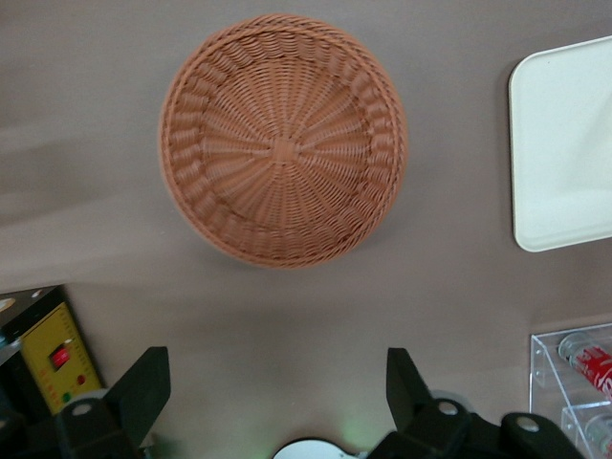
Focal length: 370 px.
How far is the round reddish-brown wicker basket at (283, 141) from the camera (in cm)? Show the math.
Physical size ≈ 28.9 cm
Opposite edges: (160, 141), (406, 141)
Size in pixels = 406 - 160 = 246 px
Depth = focal length * physical size / size in pixels = 370 * 28.9 / 246 = 43.5 cm
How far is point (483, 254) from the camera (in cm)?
54.5
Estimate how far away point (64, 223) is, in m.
0.520
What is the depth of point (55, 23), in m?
0.439
